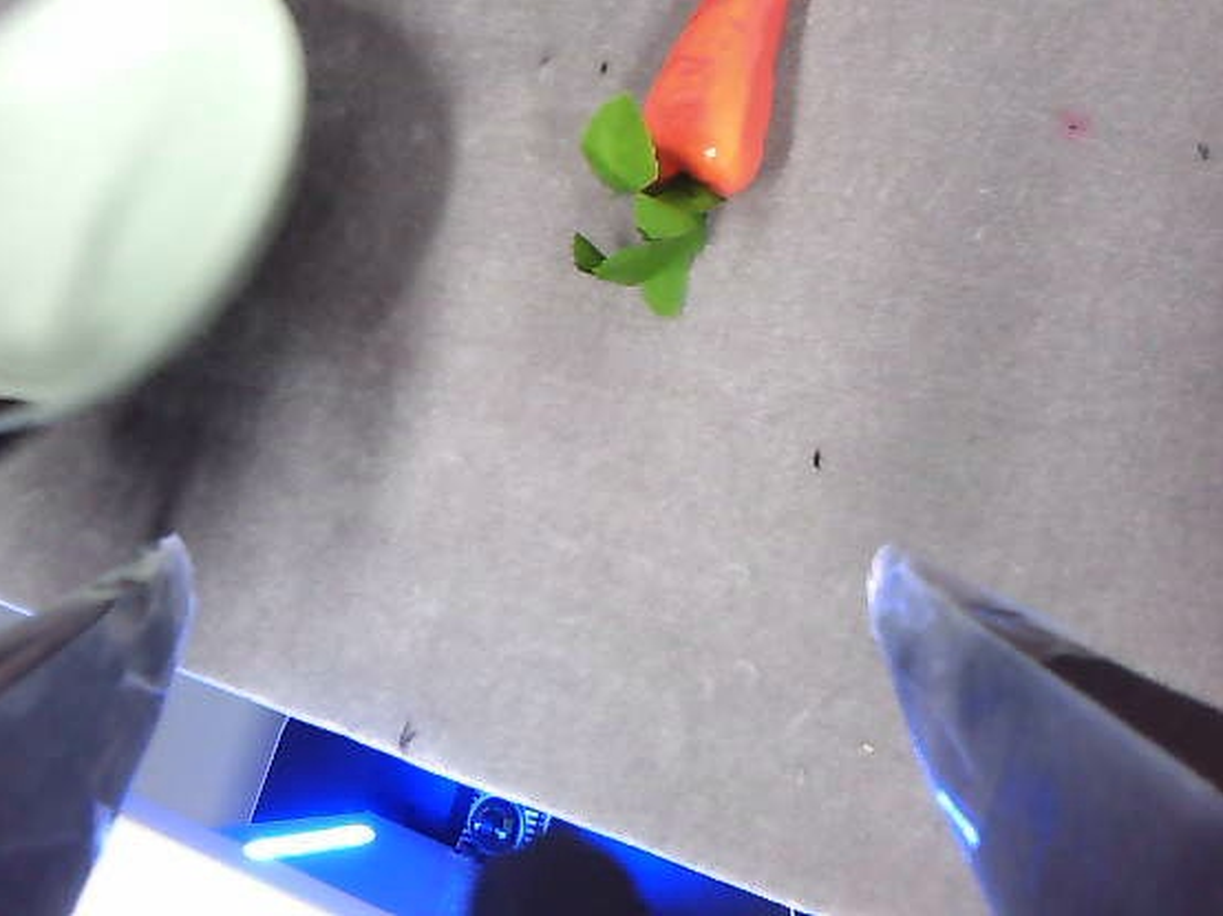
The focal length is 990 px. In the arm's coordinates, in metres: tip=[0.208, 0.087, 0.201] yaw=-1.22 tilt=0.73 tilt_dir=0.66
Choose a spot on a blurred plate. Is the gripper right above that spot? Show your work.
Blurred plate: pixel (80, 175)
Spot straight below the gripper: (699, 656)
Gap right in the image ≈ -0.238 m
Gap up in the image ≈ 0.188 m
Image right, in the arm's axes = (cos(yaw), sin(yaw)) = (cos(-1.22), sin(-1.22)) = (0.344, -0.939)
Image up, in the arm's axes = (-sin(yaw), cos(yaw)) = (0.939, 0.344)
Move = gap right · image right + gap up · image up = -0.238 · (0.344, -0.939) + 0.188 · (0.939, 0.344) = (0.095, 0.288) m
Target = tip + move = (0.208, 0.087) + (0.095, 0.288) = (0.303, 0.375) m
Length of the move = √(0.095² + 0.288²) = 0.303 m
Lined up (within 0.02 m)? 0.303 ≥ 0.02, so no
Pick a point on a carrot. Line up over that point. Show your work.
Carrot: pixel (742, 34)
Spot straight below the gripper: (699, 656)
Gap right in the image ≈ 0.027 m
Gap up in the image ≈ 0.193 m
Image right, in the arm's axes = (cos(yaw), sin(yaw)) = (cos(-1.22), sin(-1.22)) = (0.344, -0.939)
Image up, in the arm's axes = (-sin(yaw), cos(yaw)) = (0.939, 0.344)
Move = gap right · image right + gap up · image up = 0.027 · (0.344, -0.939) + 0.193 · (0.939, 0.344) = (0.191, 0.041) m
Target = tip + move = (0.208, 0.087) + (0.191, 0.041) = (0.399, 0.128) m
Length of the move = √(0.191² + 0.041²) = 0.195 m
Already lined up (within 0.02 m)? 0.195 ≥ 0.02, so no
